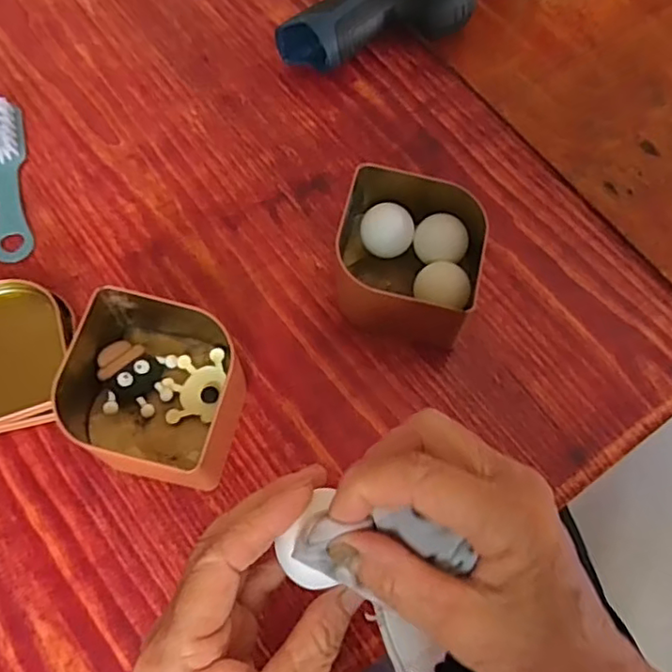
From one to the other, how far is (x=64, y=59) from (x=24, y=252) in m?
0.193

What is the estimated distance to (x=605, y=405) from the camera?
0.419 metres

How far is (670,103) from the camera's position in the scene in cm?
51.4

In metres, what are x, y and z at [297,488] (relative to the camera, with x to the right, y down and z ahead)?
(-0.015, 0.060, 0.246)

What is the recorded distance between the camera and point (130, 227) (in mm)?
475

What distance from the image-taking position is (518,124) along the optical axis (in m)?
0.518

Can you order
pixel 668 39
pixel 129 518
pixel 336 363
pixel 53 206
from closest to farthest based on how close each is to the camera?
pixel 129 518, pixel 336 363, pixel 53 206, pixel 668 39

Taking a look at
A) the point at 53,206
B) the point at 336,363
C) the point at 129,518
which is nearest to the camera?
the point at 129,518

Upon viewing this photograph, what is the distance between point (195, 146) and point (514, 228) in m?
0.264

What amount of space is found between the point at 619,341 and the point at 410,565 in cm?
29.6

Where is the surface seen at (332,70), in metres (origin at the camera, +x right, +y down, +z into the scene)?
(-0.003, -0.231, 0.535)

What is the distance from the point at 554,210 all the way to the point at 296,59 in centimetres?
25.6

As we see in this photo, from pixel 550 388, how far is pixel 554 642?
24.5 centimetres

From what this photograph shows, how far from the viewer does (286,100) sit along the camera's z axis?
1.721ft

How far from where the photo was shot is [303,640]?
0.230 meters

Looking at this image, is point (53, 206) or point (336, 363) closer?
point (336, 363)

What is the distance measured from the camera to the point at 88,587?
37.4cm

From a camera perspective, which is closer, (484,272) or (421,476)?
(421,476)

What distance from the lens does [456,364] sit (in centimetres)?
43.2

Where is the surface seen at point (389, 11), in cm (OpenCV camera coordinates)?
(4.6, -27.4, 51.7)

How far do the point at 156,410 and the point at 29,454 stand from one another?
3.26 inches

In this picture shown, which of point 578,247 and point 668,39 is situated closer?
point 578,247

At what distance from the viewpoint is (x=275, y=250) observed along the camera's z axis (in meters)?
0.467
